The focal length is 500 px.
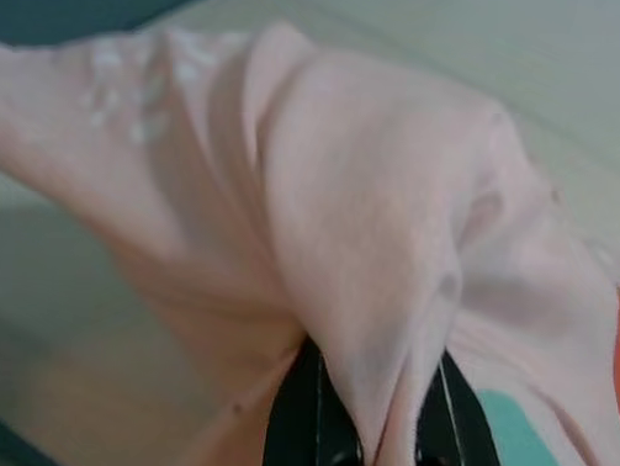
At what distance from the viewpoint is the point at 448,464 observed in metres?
0.063

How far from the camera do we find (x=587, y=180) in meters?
0.859

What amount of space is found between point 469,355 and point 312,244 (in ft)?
0.165

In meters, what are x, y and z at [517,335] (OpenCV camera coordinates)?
(0.054, 0.027, 0.129)

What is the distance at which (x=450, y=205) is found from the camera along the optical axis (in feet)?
0.288

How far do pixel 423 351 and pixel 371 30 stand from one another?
0.965 meters

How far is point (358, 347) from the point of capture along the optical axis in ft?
0.232

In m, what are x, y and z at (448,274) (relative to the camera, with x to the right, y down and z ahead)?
(0.021, 0.006, 0.076)

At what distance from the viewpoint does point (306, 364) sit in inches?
2.95

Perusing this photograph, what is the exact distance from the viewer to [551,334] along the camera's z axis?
14.1 cm

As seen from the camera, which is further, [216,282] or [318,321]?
[216,282]

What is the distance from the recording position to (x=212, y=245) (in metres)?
0.115

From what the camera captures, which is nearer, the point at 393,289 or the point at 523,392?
the point at 393,289

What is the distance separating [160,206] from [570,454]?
118 millimetres

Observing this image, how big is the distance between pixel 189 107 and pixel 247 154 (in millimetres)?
39

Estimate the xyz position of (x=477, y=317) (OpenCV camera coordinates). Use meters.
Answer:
(0.041, 0.021, 0.122)

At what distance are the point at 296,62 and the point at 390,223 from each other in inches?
3.11

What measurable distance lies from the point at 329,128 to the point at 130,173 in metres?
0.063

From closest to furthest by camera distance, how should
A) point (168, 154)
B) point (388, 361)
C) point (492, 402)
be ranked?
point (388, 361), point (492, 402), point (168, 154)

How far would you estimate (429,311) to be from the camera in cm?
7.1

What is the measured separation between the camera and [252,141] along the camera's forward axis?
0.114 metres

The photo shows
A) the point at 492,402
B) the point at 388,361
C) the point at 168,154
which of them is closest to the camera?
the point at 388,361
